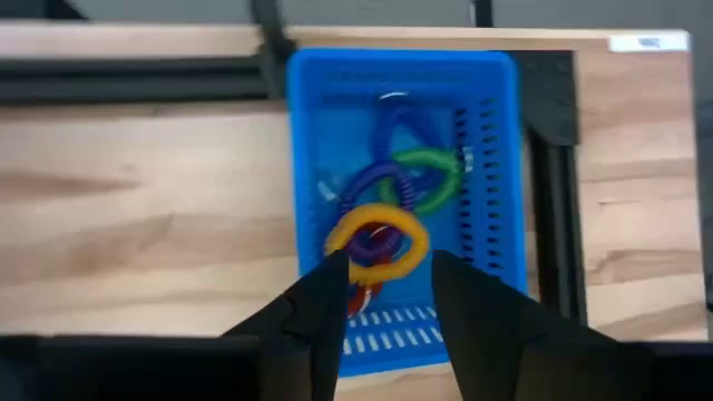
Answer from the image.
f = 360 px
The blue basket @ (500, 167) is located 113 mm from the end effector's fingertips.
